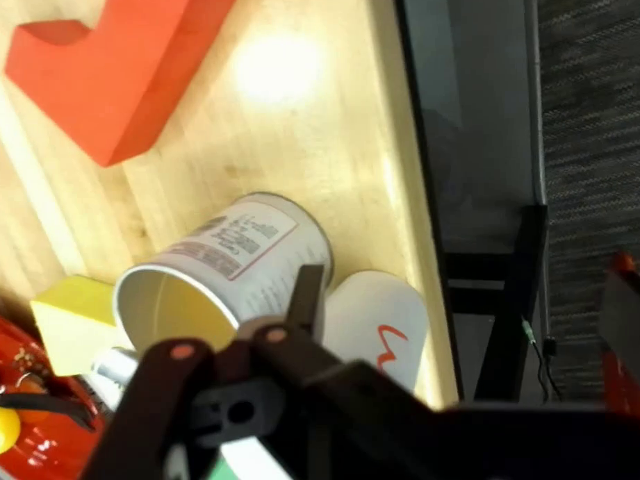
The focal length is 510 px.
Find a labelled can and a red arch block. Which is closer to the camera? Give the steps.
Labelled can: at (215, 283), depth ~ 21.7 cm
Red arch block: at (104, 76), depth ~ 24.3 cm
Compare the depths: 21.7 < 24.3
Closer: labelled can
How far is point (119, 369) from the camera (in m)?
0.248
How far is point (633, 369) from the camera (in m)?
0.141
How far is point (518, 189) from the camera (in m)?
1.300
